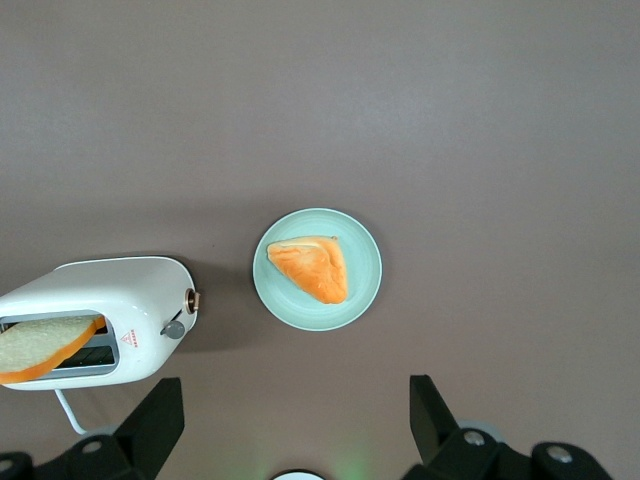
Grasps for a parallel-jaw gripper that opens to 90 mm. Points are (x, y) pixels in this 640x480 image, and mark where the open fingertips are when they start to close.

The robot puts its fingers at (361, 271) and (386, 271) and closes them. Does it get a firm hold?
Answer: Yes

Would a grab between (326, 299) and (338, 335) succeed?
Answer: No

